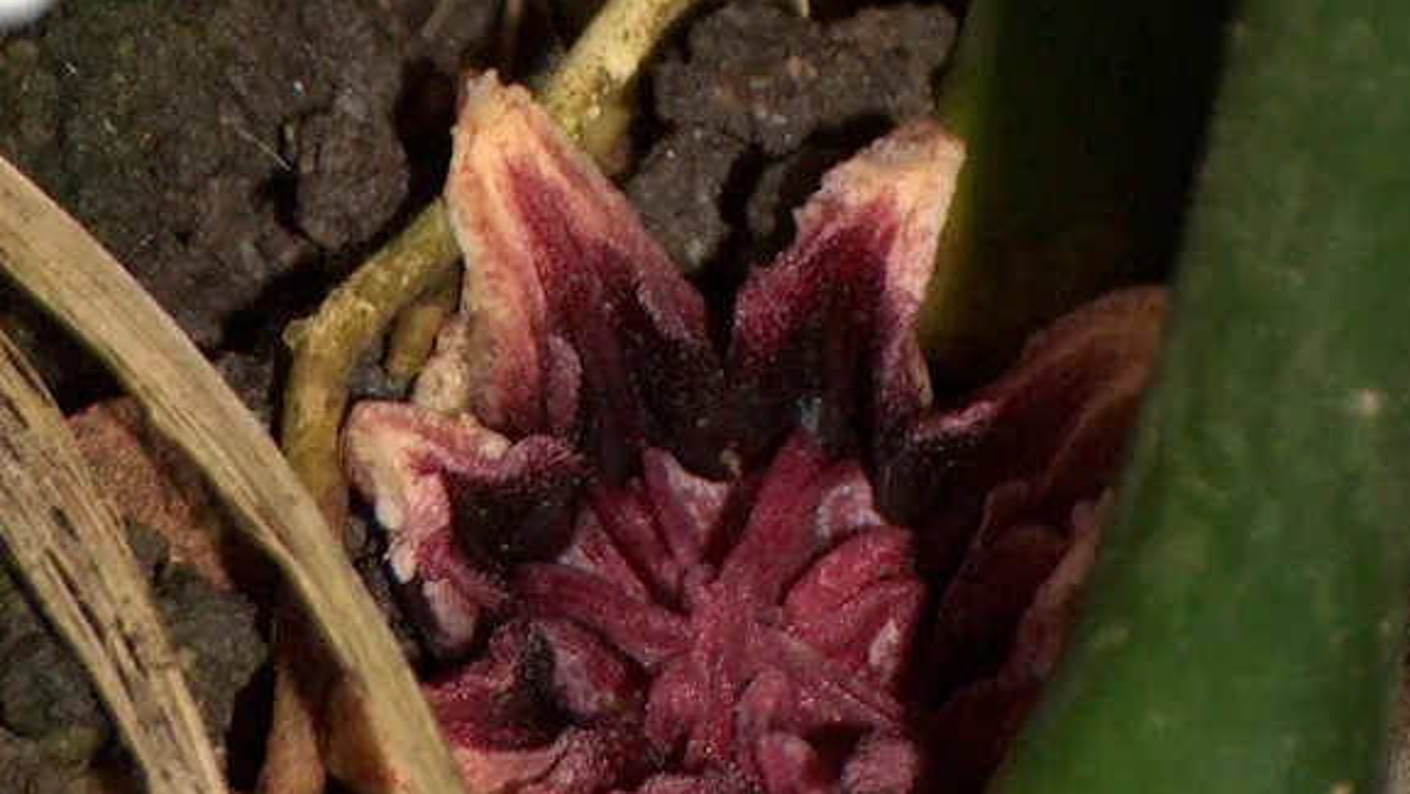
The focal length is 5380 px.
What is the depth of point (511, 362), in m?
0.165
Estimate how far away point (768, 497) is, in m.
0.164
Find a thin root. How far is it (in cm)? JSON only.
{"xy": [568, 106], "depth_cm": 17.4}
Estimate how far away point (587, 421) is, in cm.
16.6
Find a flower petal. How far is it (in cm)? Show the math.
Position in the image: (573, 299)
Edge pixels: (465, 94), (700, 470)
Apparent size = √((700 − 465)² + (470 − 94)²) = 443 px
Real size ≈ 1.4 cm
Depth = focal length × real size ÷ apparent size = 5380 × 1.4 ÷ 443 = 17.0 cm
